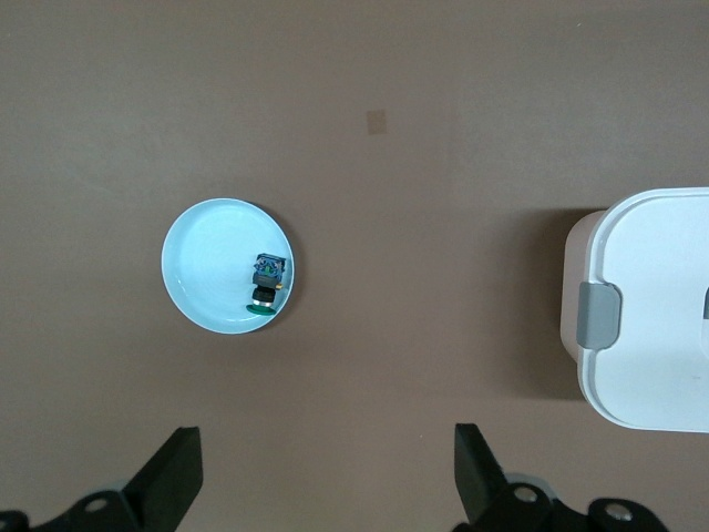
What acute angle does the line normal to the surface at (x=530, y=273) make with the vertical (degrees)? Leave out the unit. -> 0
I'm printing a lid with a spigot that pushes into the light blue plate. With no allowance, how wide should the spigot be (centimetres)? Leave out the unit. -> 17
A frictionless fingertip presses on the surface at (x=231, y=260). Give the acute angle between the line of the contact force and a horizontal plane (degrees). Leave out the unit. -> 89
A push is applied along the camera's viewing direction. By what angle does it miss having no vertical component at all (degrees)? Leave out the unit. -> 80
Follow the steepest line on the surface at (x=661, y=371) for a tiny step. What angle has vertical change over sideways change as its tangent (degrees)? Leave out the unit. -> 2
